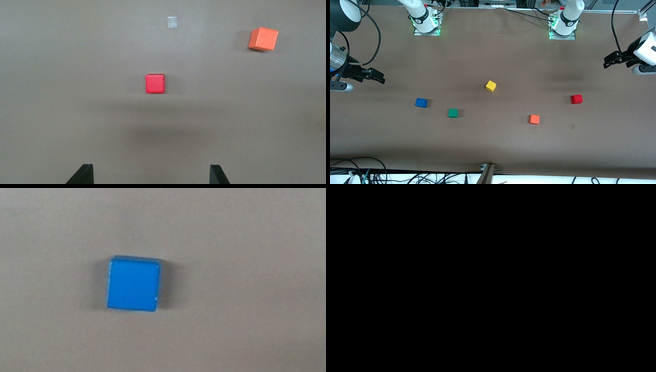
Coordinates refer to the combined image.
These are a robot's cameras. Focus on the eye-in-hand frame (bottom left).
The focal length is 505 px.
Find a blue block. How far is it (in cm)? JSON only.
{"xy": [135, 285], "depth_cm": 50.2}
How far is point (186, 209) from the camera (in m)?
0.54
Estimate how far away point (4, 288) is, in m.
0.56
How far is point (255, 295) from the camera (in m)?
0.56
